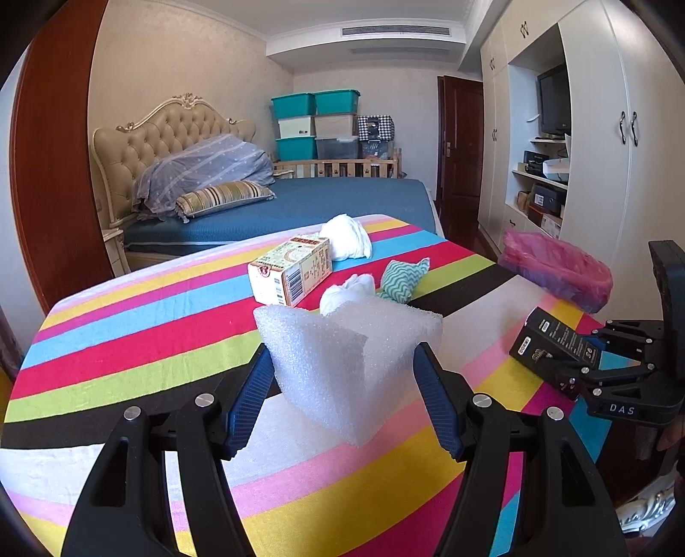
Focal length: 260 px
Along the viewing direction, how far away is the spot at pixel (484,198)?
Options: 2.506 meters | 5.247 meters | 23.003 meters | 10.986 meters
2.506 meters
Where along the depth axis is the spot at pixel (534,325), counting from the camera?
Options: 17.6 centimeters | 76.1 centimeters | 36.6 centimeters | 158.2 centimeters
17.6 centimeters
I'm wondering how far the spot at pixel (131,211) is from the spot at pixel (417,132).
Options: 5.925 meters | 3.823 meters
3.823 meters
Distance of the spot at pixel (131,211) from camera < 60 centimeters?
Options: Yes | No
No
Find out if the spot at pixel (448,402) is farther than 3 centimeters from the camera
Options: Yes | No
Yes
